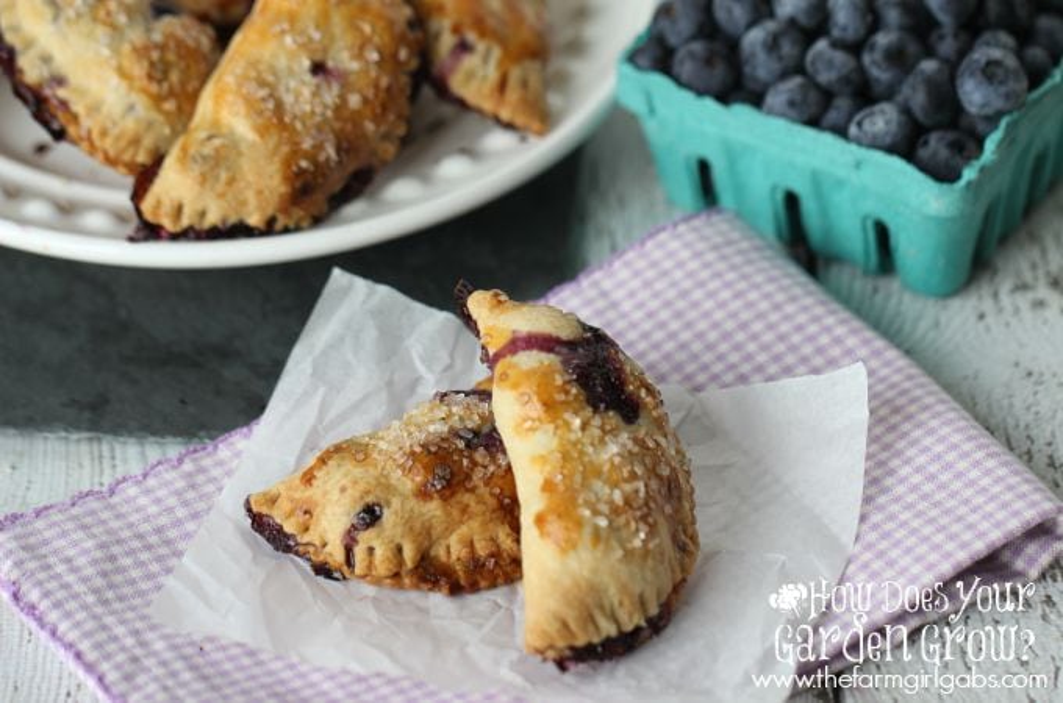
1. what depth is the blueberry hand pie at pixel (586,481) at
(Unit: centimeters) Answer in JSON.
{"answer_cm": 53.8}
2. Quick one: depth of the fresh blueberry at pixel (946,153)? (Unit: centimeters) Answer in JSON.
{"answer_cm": 63.3}
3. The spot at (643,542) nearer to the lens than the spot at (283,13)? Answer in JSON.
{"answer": true}
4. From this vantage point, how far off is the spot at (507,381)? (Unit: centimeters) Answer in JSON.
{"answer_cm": 55.0}
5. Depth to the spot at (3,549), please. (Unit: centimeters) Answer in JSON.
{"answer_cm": 58.0}
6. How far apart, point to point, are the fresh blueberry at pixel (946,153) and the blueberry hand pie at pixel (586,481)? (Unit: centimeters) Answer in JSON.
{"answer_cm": 16.3}
